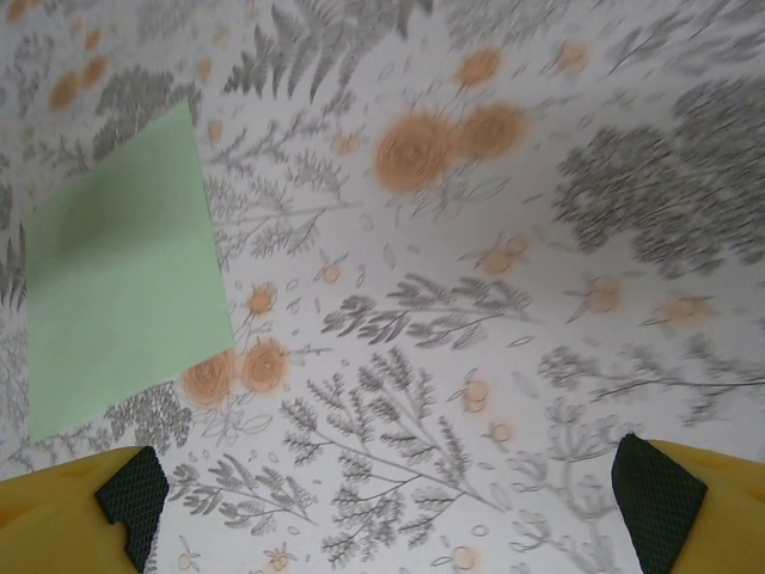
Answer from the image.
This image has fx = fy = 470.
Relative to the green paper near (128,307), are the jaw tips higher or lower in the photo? lower
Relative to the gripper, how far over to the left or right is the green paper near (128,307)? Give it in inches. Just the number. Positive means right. -7.0
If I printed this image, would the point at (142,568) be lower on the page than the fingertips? yes
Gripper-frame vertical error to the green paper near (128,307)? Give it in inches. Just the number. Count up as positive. -3.0
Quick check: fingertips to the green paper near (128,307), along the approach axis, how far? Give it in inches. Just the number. 8.5
